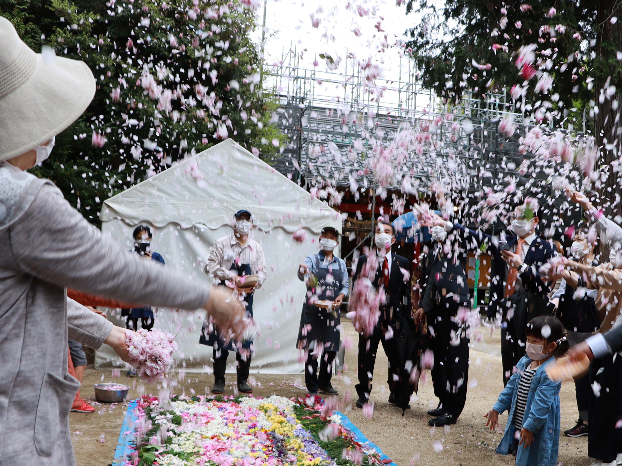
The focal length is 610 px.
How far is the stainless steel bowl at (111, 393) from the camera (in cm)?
646.5
